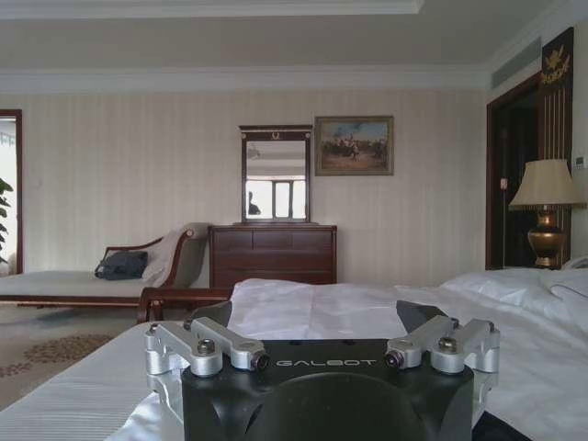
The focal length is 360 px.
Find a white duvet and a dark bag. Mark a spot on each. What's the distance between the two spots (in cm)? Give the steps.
White duvet: at (539, 397), depth ≈ 63.6 cm
Dark bag: at (123, 265), depth ≈ 320.1 cm
Difference across the image ≈ 196.1 cm
Depth difference = 320.1 − 63.6 = 256.5 cm
Total distance = √(difference across the image² + depth difference²) = √(196.1² + 256.5²) = 322.9 cm
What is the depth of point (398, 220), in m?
3.714
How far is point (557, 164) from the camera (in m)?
2.317
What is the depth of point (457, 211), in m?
3.697
